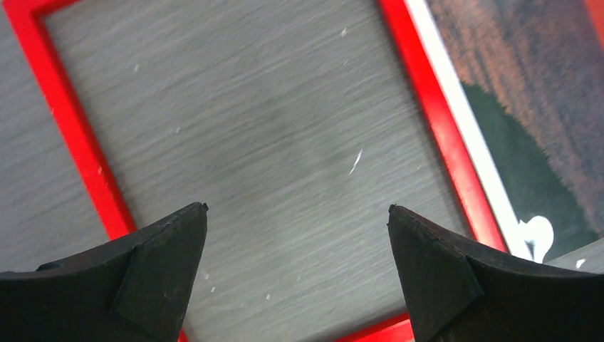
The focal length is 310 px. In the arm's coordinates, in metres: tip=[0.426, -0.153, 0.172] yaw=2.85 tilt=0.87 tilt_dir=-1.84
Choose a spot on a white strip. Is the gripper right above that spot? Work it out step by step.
White strip: at (458, 95)
Where the gripper would land: (302, 191)
Error right in the image ~ 0.146 m
Error up in the image ~ 0.090 m
Image right, in the arm's axes = (cos(yaw), sin(yaw)) = (cos(2.85), sin(2.85)) = (-0.958, 0.287)
Image up, in the arm's axes = (-sin(yaw), cos(yaw)) = (-0.287, -0.958)
Move = error right * image right + error up * image up = 0.146 * (-0.958, 0.287) + 0.090 * (-0.287, -0.958) = (-0.166, -0.044) m
Goal = tip + move = (0.426, -0.153) + (-0.166, -0.044) = (0.260, -0.197) m
Distance to move = sqrt((-0.166)**2 + (-0.044)**2) = 0.172 m
Lined up (within 0.02 m)? 0.172 >= 0.02, so no
